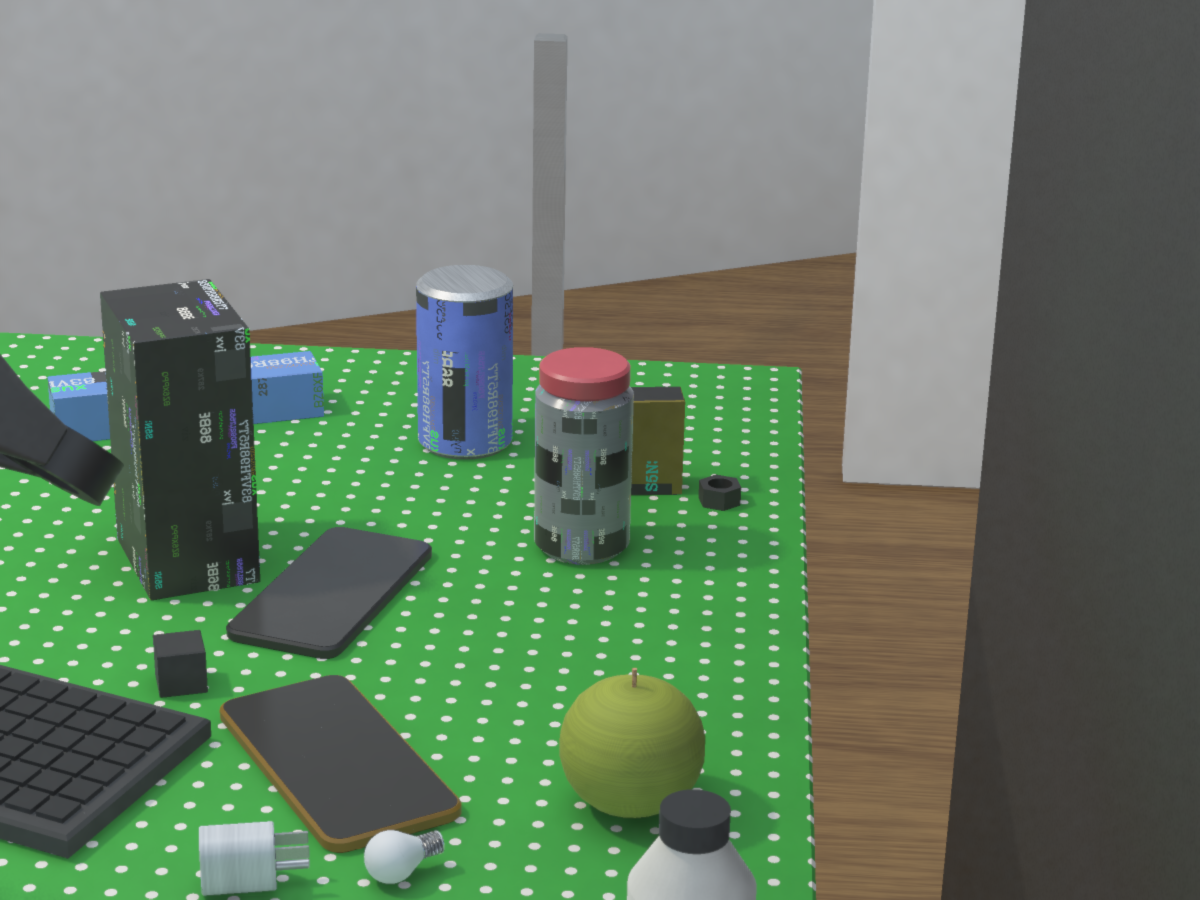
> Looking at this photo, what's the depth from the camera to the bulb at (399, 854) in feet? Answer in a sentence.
The z-distance from the camera to the bulb at (399, 854) is 4 ft.
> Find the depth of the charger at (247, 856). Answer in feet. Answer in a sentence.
The camera is separated from the charger at (247, 856) by 4 ft.
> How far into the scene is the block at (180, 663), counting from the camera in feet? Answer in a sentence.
The distance between the lens and the block at (180, 663) is 4 ft.
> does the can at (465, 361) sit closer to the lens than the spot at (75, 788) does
No.
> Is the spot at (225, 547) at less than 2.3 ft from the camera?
No.
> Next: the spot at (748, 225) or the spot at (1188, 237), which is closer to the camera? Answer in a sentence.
In the comparison between the spot at (748, 225) and the spot at (1188, 237), the closer to the camera is the spot at (1188, 237).
